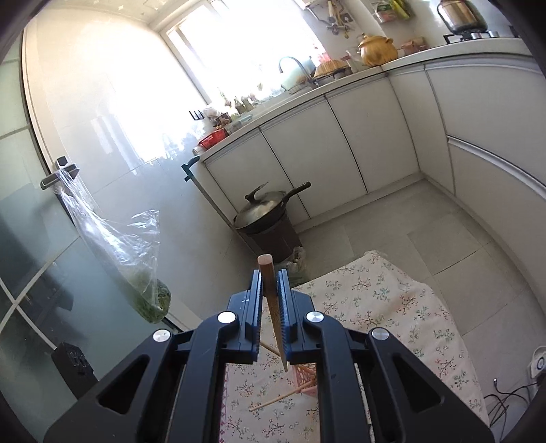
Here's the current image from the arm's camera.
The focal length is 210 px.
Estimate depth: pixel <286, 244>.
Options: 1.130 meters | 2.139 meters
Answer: 1.130 meters
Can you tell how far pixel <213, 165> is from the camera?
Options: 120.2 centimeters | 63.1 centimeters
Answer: 120.2 centimeters
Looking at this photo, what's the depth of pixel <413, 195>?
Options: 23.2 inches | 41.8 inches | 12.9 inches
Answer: 41.8 inches
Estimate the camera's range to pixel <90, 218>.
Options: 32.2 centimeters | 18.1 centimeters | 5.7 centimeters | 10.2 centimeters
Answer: 32.2 centimeters
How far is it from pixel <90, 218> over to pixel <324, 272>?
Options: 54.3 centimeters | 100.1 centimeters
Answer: 100.1 centimeters
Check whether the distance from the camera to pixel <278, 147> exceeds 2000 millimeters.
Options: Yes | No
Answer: No
